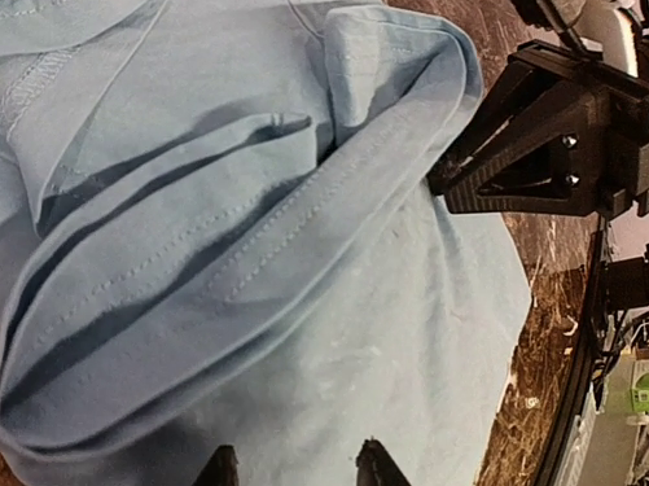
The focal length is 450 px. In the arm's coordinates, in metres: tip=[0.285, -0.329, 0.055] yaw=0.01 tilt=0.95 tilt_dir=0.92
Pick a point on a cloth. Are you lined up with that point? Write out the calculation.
Cloth: pixel (169, 127)
Where the gripper would land if lowered straight down: (246, 446)
Offset right in the image ~ -0.026 m
Offset up in the image ~ 0.085 m
Image right, in the arm's axes = (cos(yaw), sin(yaw)) = (cos(0.01), sin(0.01)) = (1.000, 0.010)
Image up, in the arm's axes = (-sin(yaw), cos(yaw)) = (-0.010, 1.000)
Move = offset right * image right + offset up * image up = -0.026 * (1.000, 0.010) + 0.085 * (-0.010, 1.000) = (-0.027, 0.085) m
New position = tip + move = (0.285, -0.329) + (-0.027, 0.085) = (0.258, -0.244) m
Length of the move = sqrt((-0.027)**2 + 0.085**2) = 0.089 m
Lined up (within 0.02 m)? 0.089 >= 0.02, so no
